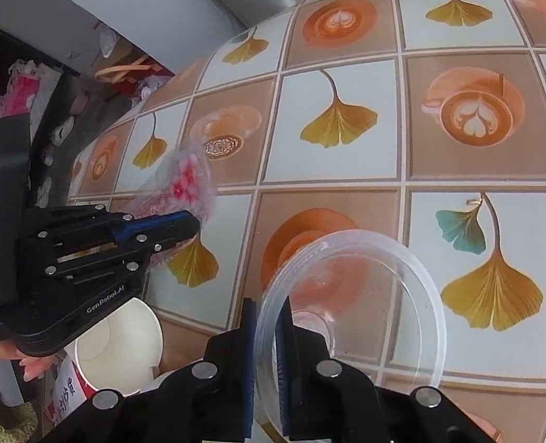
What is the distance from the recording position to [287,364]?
0.270ft

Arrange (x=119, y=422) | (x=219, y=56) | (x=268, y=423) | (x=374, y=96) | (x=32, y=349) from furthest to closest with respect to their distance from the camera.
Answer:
(x=219, y=56), (x=374, y=96), (x=268, y=423), (x=32, y=349), (x=119, y=422)

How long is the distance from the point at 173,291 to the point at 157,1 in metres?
0.70

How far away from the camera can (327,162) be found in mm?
198

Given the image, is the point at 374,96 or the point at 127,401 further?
the point at 374,96

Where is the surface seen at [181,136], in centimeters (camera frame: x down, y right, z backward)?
(-7.9, -8.5, -28.3)

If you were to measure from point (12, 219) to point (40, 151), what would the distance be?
2378mm

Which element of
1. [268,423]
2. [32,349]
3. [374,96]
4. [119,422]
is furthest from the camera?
[374,96]

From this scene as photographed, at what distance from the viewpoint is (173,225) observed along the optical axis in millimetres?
216

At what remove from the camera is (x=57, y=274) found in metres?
0.14

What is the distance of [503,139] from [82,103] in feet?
7.80

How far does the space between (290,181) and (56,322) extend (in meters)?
0.16

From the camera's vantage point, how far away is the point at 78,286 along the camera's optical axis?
0.15m

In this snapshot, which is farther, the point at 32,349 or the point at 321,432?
the point at 32,349

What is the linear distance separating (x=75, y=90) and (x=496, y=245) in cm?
246.2

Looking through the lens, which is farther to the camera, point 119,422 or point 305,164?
point 305,164

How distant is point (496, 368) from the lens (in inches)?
4.51

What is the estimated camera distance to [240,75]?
267mm

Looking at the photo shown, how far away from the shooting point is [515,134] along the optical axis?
0.456 feet

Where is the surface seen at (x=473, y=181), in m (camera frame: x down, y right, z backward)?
(-0.022, 0.108, -0.148)

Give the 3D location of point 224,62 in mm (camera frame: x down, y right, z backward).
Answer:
(-156, -46, -286)

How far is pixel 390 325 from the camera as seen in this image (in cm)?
15.1

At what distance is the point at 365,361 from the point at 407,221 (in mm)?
77
